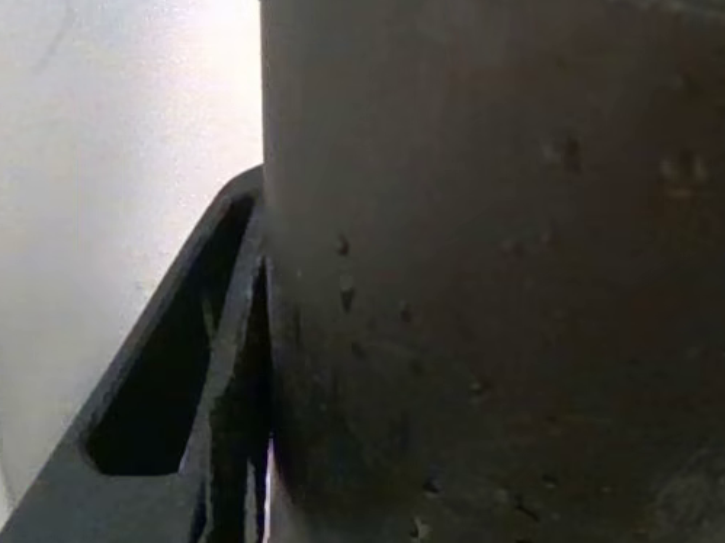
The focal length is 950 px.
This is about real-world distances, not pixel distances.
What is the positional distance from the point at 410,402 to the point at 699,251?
2.9 cm

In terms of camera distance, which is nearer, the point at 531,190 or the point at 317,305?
the point at 531,190

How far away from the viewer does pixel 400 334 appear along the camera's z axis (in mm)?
74

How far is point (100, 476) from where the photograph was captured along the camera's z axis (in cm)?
8.5

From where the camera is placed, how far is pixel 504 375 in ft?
0.229

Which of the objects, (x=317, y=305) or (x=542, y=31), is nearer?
(x=542, y=31)

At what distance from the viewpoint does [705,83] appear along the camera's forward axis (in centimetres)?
5.0

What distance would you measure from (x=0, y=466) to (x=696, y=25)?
0.344 feet

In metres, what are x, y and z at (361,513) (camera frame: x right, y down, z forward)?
(0.000, 0.023, 0.092)

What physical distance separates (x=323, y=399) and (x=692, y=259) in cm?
4.0

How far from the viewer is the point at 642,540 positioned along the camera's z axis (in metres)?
0.079

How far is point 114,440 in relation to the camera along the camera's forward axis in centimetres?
9.1

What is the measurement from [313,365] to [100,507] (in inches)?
0.83

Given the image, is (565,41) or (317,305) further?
(317,305)

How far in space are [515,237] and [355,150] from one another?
0.52 inches

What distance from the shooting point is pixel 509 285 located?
6.4cm

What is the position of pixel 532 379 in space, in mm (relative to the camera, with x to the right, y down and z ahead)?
(13, 8, 69)

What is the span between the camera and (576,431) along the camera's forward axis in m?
0.071

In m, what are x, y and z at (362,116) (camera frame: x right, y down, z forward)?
(0.000, -0.011, 0.064)

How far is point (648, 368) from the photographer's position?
65mm

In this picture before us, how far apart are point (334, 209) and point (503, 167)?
17mm
